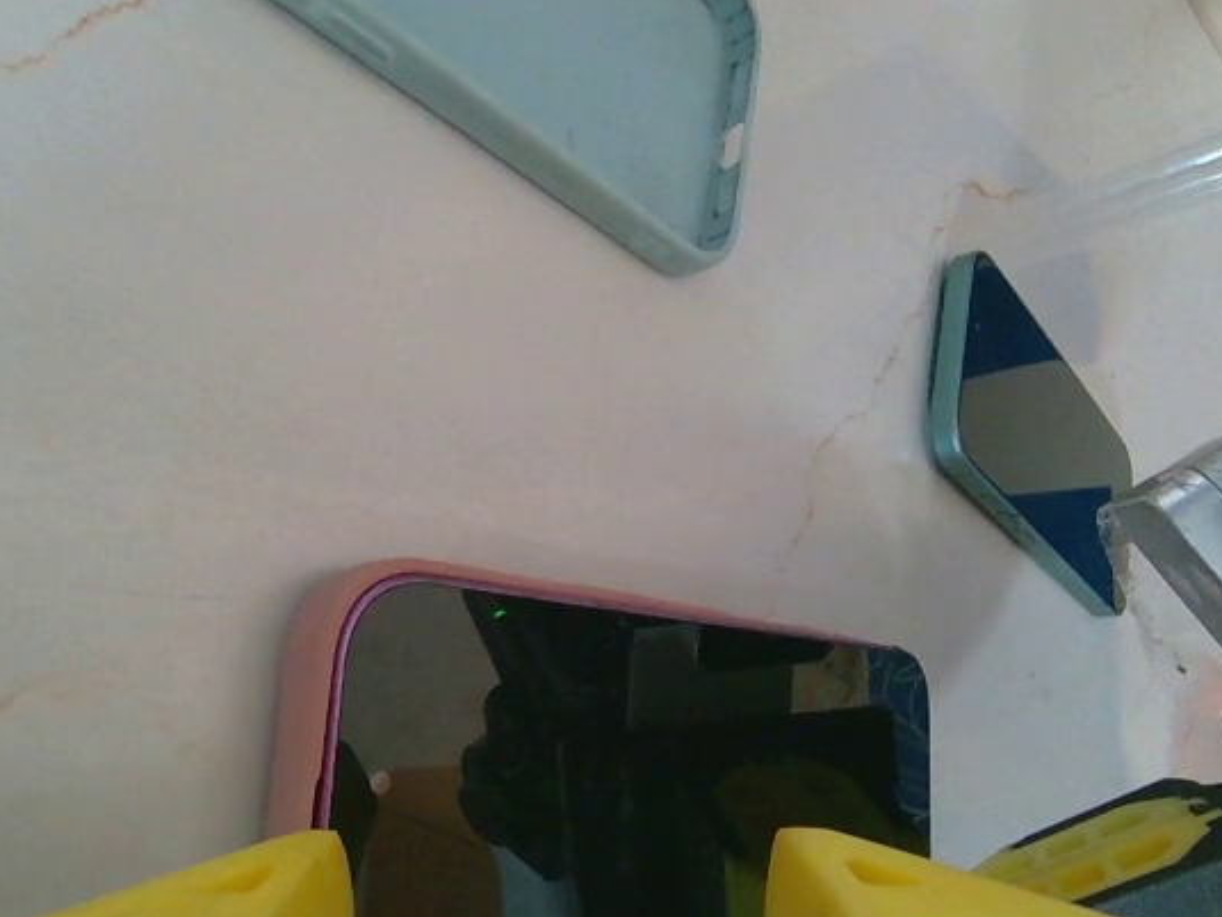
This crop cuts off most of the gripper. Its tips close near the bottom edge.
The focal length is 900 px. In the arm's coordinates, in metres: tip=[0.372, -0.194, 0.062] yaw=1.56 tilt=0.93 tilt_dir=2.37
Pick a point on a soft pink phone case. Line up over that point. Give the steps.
Soft pink phone case: at (318, 646)
Spot straight below the gripper: (391, 840)
Gap right in the picture: about -0.009 m
Gap up in the picture: about 0.025 m
Picture right, in the arm's axes = (cos(yaw), sin(yaw)) = (cos(1.56), sin(1.56)) = (0.011, 1.000)
Picture up, in the arm's axes = (-sin(yaw), cos(yaw)) = (-1.000, 0.011)
Move = gap right * picture right + gap up * picture up = -0.009 * (0.011, 1.000) + 0.025 * (-1.000, 0.011) = (-0.025, -0.009) m
Goal = tip + move = (0.372, -0.194) + (-0.025, -0.009) = (0.347, -0.203) m
Length of the move = sqrt((-0.025)^2 + (-0.009)^2) = 0.027 m
Already lined up (within 0.02 m)? 0.027 >= 0.02, so no
